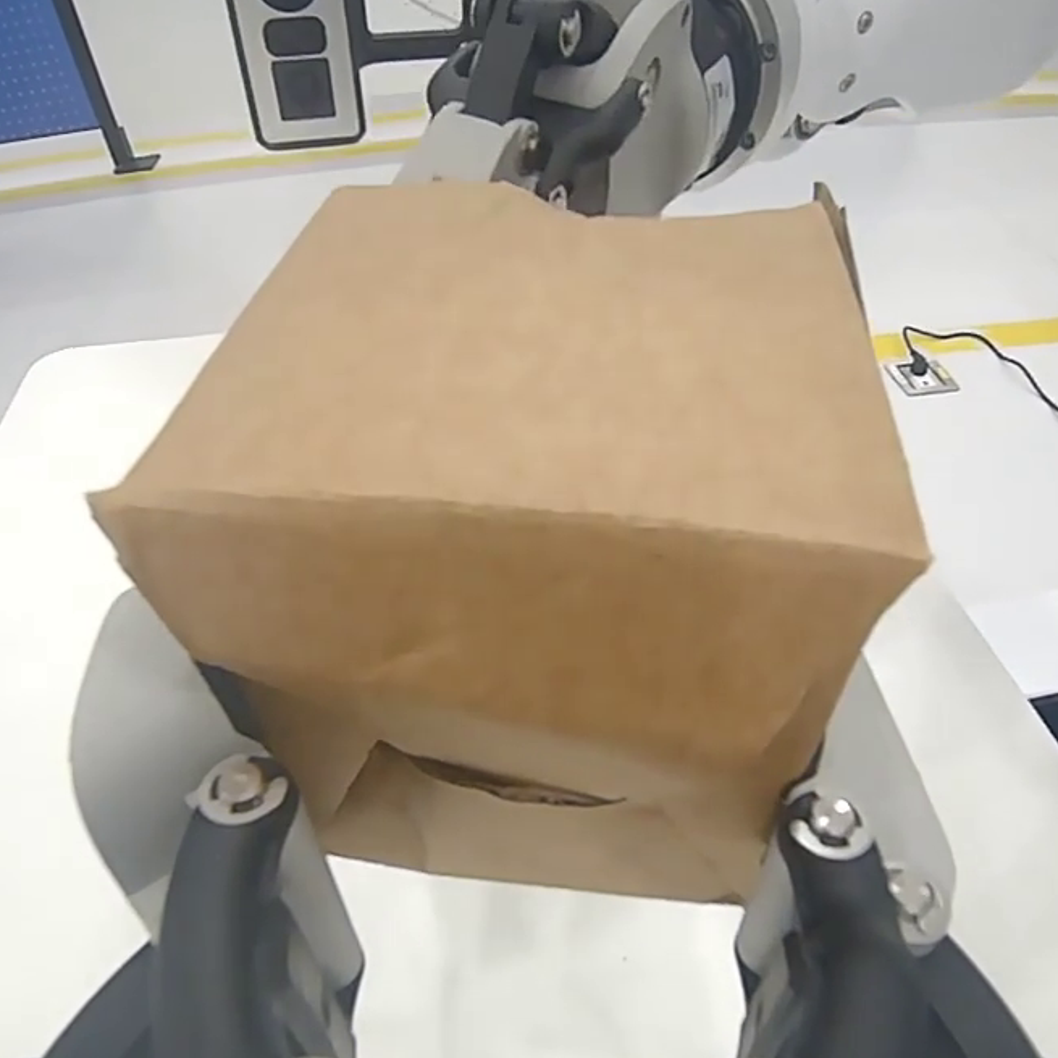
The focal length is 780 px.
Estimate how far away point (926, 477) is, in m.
1.475
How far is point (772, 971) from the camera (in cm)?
8.8
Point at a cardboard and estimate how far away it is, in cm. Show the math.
Pixel: (543, 524)
Edge pixels: (101, 522), (928, 555)
Apparent size = sqrt((928 - 101)^2 + (555 - 522)^2) = 828 px
Actual size ≈ 8.0 cm
Depth = focal length * actual size / apparent size = 780 * 8.0 / 828 = 7.5 cm
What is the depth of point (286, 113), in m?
0.228
